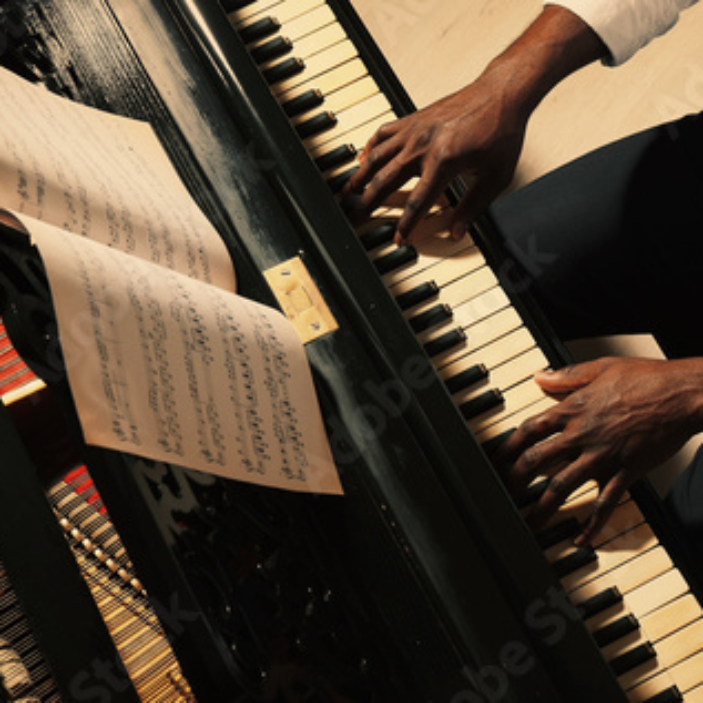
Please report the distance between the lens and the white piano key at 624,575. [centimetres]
It's roughly 122.7cm from the lens.
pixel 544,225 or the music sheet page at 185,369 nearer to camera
Looks like the music sheet page at 185,369.
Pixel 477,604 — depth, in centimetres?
114.0cm, roughly.
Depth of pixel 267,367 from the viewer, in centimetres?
Pixel 267,367 sits about 112.7cm away.
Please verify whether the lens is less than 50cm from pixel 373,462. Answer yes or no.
no
